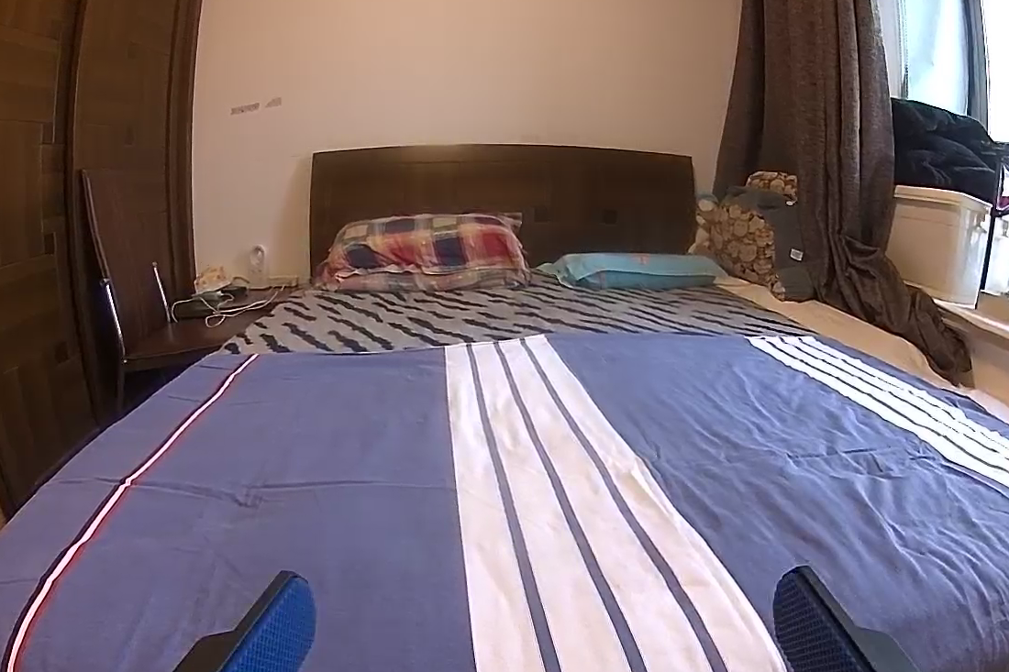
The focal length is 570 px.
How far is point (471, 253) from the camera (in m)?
1.67
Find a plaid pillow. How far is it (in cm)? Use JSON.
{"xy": [422, 251], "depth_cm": 165.3}
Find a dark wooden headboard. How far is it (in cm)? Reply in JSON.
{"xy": [502, 184], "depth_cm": 194.9}
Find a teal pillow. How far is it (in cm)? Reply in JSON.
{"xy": [633, 271], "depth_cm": 172.4}
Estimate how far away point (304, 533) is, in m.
0.47
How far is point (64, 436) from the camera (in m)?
1.14
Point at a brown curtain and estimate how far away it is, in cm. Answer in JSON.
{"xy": [812, 100], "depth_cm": 146.1}
